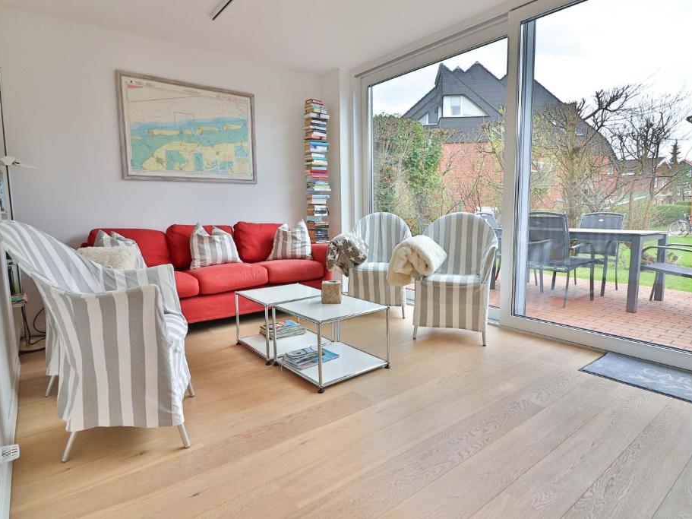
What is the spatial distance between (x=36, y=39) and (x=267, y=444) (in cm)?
369

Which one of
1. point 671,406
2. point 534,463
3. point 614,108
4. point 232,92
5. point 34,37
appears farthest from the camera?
point 232,92

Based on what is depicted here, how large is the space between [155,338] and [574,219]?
114 inches

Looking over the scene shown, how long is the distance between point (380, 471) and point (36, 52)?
4.03 m

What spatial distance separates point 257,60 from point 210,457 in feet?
13.1

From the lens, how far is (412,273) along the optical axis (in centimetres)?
320

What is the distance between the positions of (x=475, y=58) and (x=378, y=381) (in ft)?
9.54

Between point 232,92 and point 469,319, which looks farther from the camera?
point 232,92

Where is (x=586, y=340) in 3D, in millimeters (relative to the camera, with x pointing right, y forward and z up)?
(1736, 2925, -581)

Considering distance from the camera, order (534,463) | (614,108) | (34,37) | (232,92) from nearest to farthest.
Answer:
(534,463) < (614,108) < (34,37) < (232,92)

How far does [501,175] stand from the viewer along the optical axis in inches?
137

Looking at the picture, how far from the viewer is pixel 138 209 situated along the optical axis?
12.9ft

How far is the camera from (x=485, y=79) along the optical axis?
352cm

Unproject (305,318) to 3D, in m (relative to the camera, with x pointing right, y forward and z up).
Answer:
(-0.23, 2.37, -0.34)

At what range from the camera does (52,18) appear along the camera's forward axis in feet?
11.3

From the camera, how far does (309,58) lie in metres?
4.37

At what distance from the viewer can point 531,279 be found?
11.0 ft

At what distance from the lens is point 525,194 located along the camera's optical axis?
329cm

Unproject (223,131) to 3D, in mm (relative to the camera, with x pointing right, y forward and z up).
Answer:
(-1249, 4302, 1318)

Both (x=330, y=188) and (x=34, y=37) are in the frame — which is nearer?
(x=34, y=37)

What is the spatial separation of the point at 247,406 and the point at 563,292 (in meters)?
2.49

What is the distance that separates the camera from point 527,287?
337cm
